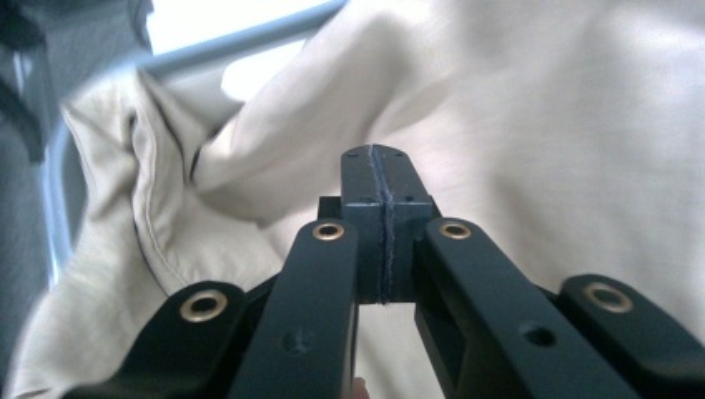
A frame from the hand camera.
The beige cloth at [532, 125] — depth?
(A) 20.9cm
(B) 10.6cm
A
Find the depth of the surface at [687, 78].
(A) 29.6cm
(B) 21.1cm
B
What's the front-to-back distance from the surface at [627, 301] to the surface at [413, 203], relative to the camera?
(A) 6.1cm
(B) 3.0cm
B
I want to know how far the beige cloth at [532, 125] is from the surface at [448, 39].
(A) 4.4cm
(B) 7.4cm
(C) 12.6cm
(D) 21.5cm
B
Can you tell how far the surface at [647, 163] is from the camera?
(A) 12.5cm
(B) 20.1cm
B
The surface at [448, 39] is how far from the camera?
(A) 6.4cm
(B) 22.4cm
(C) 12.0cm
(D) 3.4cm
B
